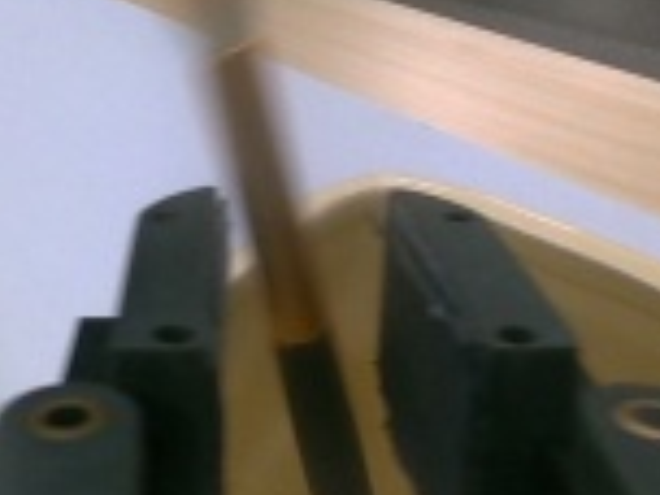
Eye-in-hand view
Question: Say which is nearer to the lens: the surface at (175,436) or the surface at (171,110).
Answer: surface at (175,436)

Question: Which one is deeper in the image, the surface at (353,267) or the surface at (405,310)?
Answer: surface at (353,267)

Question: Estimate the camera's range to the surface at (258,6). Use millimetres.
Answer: 498

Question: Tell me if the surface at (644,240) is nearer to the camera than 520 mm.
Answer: Yes.

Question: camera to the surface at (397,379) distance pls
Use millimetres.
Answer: 100

